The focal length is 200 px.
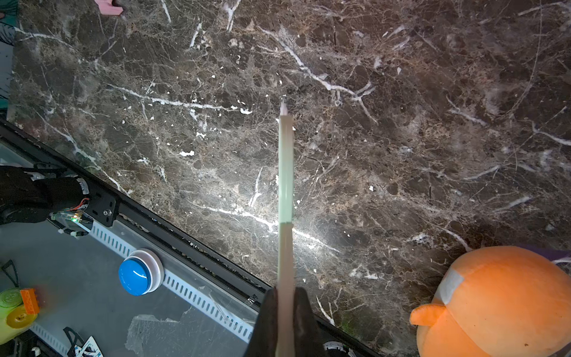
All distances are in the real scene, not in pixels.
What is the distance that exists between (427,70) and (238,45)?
0.918 ft

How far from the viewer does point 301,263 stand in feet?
1.15

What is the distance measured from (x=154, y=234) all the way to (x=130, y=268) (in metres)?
0.07

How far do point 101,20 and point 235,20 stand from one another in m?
0.27

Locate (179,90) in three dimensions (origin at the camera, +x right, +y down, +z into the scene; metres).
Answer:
(-0.186, -0.159, 0.359)

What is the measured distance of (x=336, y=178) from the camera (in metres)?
0.32

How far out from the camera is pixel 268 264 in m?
0.36

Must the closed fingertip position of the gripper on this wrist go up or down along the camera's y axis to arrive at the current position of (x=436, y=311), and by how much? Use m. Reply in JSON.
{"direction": "down", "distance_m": 0.101}

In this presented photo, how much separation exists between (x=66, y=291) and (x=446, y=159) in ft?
2.79

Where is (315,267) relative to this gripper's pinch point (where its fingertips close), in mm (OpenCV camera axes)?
(57, 82, 250)

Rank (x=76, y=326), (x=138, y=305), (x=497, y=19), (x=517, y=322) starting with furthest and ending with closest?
(x=76, y=326) → (x=138, y=305) → (x=497, y=19) → (x=517, y=322)

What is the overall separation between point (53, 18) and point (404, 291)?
31.71 inches

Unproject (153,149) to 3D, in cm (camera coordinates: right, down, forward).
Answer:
(-25.2, -6.6, 38.9)

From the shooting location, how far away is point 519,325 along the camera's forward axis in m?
0.20

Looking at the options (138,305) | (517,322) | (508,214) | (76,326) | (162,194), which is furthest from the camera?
(76,326)

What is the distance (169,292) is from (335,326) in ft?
1.11

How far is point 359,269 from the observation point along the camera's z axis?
1.073 feet

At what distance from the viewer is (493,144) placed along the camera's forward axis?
26.4 cm

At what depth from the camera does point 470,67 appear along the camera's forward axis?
0.850ft

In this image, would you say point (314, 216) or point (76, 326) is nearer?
point (314, 216)

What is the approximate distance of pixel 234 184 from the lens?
0.36 m

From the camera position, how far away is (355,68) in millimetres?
290

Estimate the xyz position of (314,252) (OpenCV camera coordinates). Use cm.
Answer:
(5.4, 10.6, 34.1)

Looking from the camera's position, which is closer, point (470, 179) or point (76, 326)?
point (470, 179)

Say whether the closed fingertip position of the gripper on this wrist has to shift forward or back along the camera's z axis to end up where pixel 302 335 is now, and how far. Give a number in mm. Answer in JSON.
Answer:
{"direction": "back", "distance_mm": 30}

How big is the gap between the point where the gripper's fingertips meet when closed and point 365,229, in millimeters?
258

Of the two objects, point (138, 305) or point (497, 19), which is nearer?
point (497, 19)
